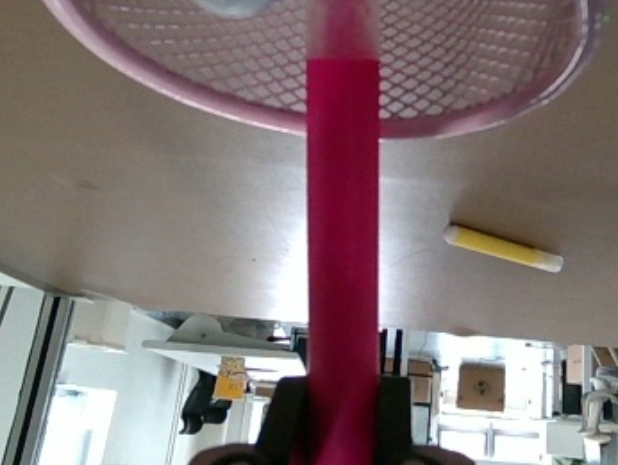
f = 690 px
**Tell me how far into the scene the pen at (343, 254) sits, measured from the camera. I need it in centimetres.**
13 centimetres

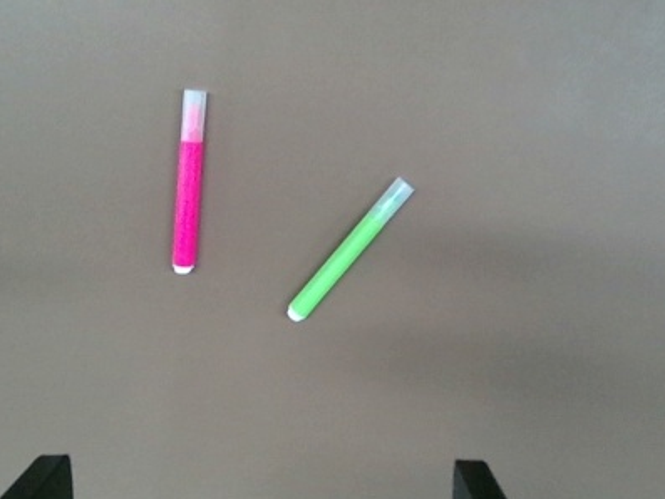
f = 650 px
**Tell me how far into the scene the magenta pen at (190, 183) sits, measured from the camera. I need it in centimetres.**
46 centimetres

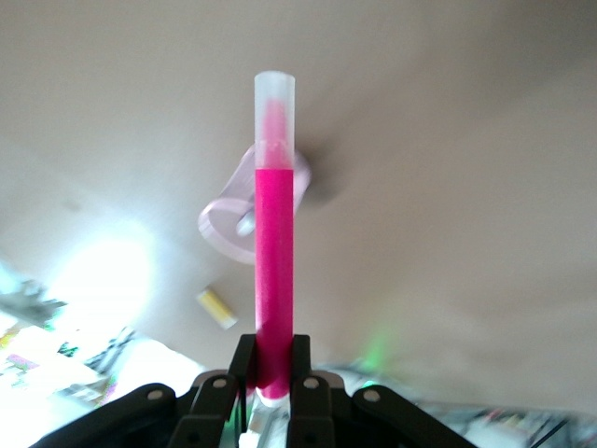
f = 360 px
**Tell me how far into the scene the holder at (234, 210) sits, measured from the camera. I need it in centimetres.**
37 centimetres

